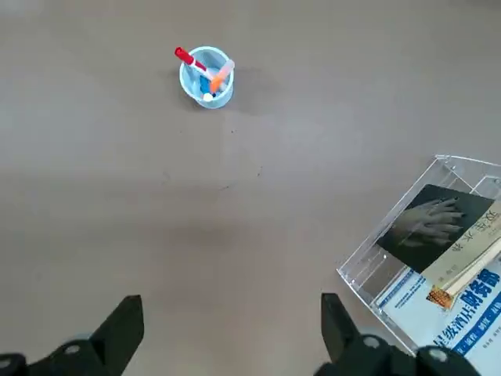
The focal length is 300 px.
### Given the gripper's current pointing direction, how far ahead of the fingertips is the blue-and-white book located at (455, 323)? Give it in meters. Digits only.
0.258

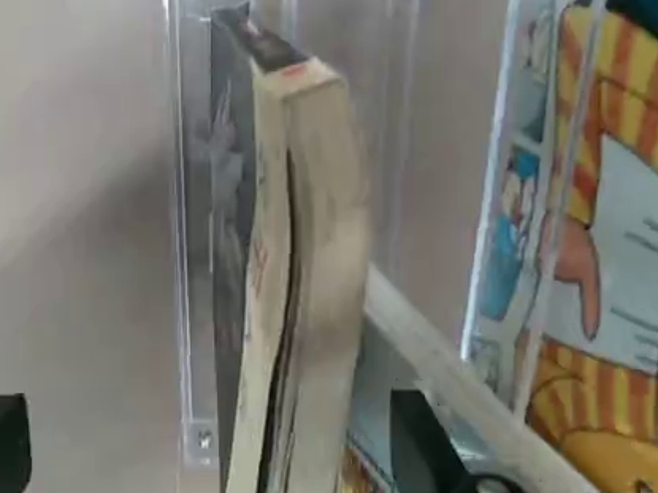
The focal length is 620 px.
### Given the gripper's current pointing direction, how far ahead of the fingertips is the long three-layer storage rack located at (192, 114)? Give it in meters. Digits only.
0.179

